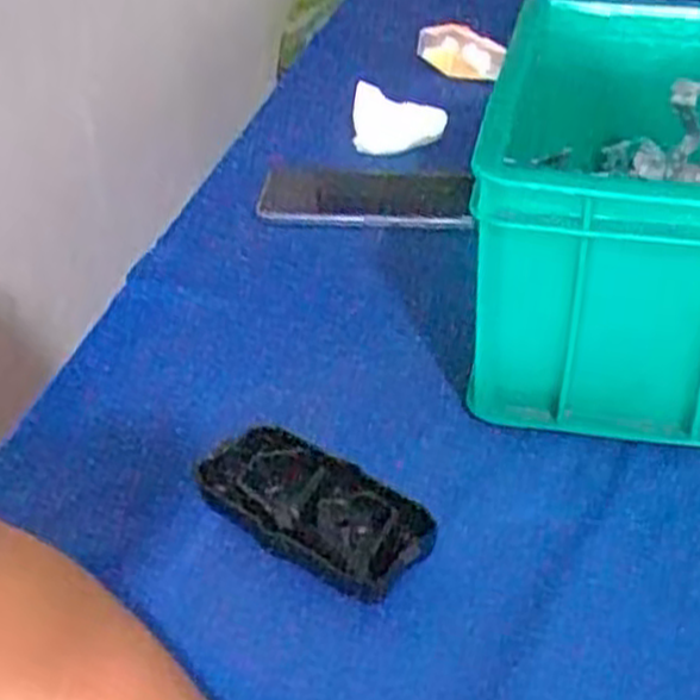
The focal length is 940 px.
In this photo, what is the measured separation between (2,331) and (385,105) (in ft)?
1.540

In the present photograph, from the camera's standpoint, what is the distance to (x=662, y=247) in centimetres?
41.2

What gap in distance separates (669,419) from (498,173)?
0.550ft

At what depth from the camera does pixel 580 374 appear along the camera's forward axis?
0.476 m

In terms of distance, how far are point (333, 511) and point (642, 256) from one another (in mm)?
181

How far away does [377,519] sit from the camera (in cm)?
41.2

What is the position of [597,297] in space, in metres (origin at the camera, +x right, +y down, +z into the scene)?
(0.119, -0.026, 0.444)

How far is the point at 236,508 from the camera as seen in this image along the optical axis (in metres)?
0.437

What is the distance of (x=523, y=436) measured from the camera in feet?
1.647

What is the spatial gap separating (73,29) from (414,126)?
58.2 centimetres

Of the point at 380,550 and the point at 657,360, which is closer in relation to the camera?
the point at 380,550

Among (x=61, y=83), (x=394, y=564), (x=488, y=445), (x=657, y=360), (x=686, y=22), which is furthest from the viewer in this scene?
(x=61, y=83)

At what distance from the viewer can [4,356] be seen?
1007 millimetres

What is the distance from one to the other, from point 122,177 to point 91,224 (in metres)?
0.088

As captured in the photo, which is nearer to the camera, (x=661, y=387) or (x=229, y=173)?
(x=661, y=387)

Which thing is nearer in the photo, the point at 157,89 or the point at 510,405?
the point at 510,405

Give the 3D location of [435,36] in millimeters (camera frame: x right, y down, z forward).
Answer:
(82, -301, 905)

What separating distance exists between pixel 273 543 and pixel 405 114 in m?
0.478

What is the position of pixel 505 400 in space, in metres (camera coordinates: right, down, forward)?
(0.083, 0.027, 0.499)

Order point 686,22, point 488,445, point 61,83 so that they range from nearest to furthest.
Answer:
point 488,445 < point 686,22 < point 61,83

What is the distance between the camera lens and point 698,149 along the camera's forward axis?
0.585 m

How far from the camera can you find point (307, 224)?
68.1 cm

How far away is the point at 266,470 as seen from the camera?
1.454 ft
